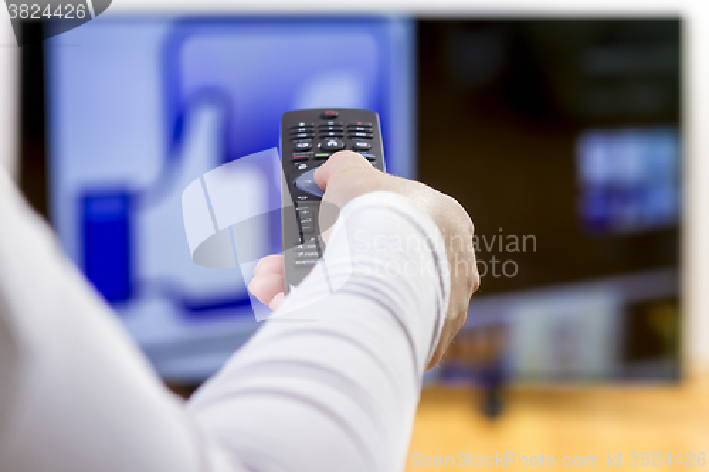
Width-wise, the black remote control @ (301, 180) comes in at 5.6 cm.
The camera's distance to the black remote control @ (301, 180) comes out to 41.5 cm.
